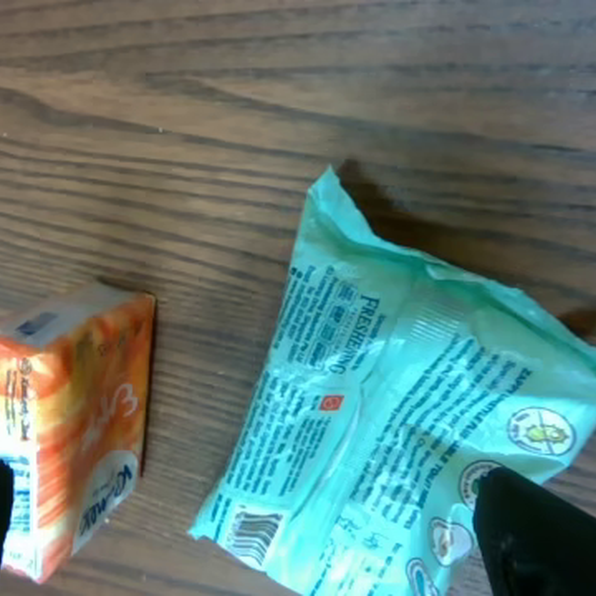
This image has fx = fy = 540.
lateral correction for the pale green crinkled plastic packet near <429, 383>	4.1 cm to the right.
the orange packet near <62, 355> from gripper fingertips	6.1 cm.
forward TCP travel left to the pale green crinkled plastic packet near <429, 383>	3.0 cm.
